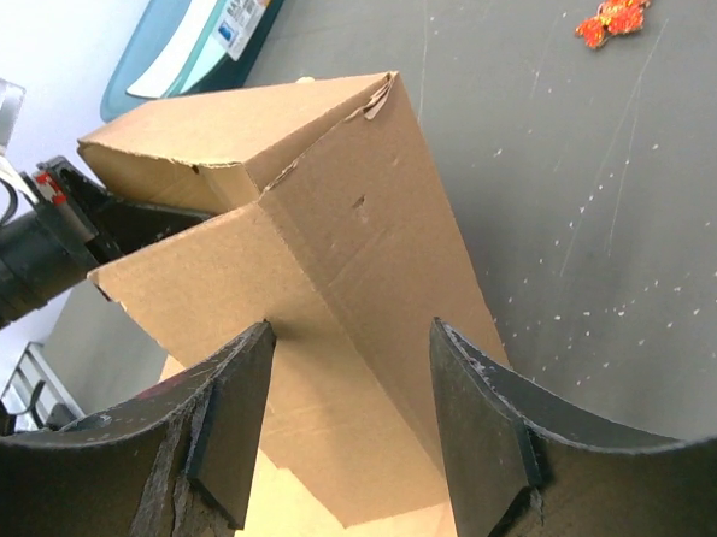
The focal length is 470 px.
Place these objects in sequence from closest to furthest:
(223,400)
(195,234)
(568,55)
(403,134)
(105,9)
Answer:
(223,400)
(195,234)
(403,134)
(568,55)
(105,9)

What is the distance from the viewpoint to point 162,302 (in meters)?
0.157

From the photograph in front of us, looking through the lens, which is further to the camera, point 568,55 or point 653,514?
point 568,55

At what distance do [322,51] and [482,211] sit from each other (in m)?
0.312

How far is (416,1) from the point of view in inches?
17.89

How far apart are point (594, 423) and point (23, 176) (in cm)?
33.4

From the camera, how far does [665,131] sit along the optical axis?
0.268 metres

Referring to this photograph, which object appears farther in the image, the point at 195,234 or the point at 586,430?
the point at 195,234

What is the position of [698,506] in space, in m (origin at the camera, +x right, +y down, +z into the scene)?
(0.028, 0.020, 0.039)

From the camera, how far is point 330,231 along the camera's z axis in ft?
0.474

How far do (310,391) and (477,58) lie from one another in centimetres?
31.8

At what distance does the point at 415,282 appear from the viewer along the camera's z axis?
0.182 metres

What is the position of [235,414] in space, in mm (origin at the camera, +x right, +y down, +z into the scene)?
(-27, 32, 104)

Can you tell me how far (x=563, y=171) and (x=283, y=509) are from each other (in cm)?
28.4

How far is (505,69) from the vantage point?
0.357 m

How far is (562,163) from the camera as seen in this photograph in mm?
301

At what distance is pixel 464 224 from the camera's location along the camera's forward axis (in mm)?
331

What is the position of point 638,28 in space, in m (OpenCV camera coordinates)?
(0.177, -0.152, 0.293)

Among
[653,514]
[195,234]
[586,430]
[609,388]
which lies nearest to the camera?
[653,514]

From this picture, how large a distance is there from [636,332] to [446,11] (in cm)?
32.8

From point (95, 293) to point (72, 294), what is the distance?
0.268 feet

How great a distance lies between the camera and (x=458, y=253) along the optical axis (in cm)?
21.0
